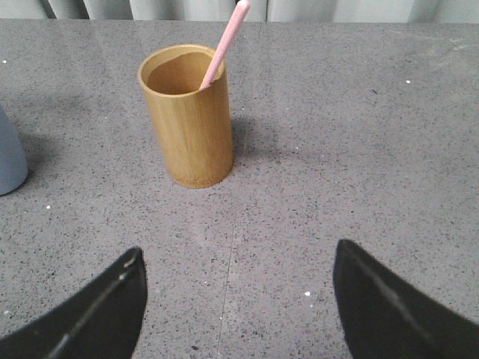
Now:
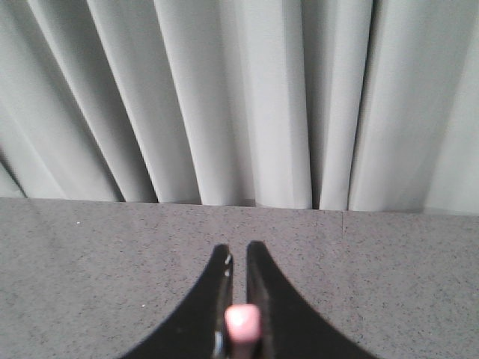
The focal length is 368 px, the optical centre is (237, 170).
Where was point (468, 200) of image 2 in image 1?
[364, 11]
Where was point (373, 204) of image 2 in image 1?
[287, 14]
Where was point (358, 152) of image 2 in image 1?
out of view
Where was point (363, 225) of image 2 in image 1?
[277, 30]
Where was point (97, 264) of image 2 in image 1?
[34, 62]
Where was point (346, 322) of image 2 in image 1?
[254, 88]
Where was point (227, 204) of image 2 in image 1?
[158, 21]
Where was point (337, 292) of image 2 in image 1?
[250, 71]
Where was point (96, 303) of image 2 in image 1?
[38, 86]
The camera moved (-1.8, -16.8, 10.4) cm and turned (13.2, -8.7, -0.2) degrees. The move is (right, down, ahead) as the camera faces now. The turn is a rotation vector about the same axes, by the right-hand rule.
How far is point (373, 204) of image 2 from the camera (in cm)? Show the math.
In image 1: (287, 14)
Lens distortion: small
Without the rotation = (287, 14) rotated by (-13.2, 8.7, 0.2) degrees = (341, 104)
Parallax in y = 104 - 204 = -100 px
Pixels from centre = 104 - 170 = -66 px
Depth = (focal length * move down - pixels from centre * move ahead) / parallax = (368 * (-16.8) - (-66) * 10.4) / (-100) = (-6182.4 - (-686.4)) / (-100) = -5496 / (-100) = 55.0 cm
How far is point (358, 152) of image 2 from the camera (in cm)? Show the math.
In image 1: out of view, so can't triangulate
Estimated depth ~ 50.8 cm
